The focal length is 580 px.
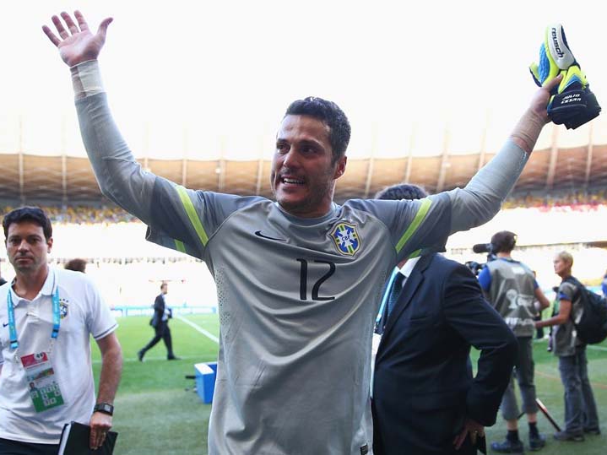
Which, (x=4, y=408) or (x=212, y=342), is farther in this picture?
(x=212, y=342)

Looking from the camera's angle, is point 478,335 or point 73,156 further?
point 73,156

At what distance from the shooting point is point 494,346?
107 inches

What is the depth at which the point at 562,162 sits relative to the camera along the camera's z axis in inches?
1299

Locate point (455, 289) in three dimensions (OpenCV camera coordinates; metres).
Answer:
(0.72, 0.29, 2.75)

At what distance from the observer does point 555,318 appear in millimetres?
5687

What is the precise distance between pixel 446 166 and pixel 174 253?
17277mm

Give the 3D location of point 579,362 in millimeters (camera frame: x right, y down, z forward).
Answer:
(2692, 1317, 5699)

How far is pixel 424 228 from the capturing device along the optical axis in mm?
1862

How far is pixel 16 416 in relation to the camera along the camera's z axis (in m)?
2.80

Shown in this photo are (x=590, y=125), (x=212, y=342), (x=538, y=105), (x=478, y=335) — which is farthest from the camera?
(x=590, y=125)

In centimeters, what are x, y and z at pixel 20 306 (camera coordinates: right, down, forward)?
(-145, 41, 298)

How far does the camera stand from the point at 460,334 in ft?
8.95

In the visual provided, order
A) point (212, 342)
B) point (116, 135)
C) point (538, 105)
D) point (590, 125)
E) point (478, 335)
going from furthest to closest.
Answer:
1. point (590, 125)
2. point (212, 342)
3. point (478, 335)
4. point (538, 105)
5. point (116, 135)

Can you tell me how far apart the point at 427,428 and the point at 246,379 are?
1379 millimetres

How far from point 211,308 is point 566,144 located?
2130cm

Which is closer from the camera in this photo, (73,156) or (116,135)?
(116,135)

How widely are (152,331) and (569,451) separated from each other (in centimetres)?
1596

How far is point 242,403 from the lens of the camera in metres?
1.57

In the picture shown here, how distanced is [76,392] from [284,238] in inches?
71.5

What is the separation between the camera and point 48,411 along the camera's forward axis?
9.27 ft

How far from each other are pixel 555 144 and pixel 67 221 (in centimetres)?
2844

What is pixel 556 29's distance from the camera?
194 cm
